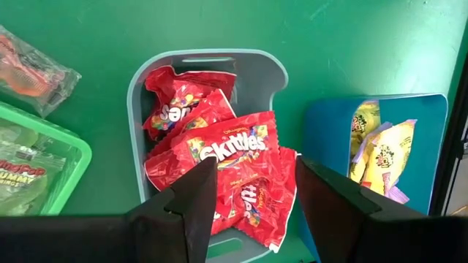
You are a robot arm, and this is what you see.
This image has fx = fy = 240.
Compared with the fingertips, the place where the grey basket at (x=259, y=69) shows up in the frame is higher.
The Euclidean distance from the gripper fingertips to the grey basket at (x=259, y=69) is 3.7 in.
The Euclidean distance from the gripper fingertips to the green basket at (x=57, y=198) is 4.2 in.
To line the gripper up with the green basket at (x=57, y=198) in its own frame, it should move 4.1 in to the left and 0.9 in down.
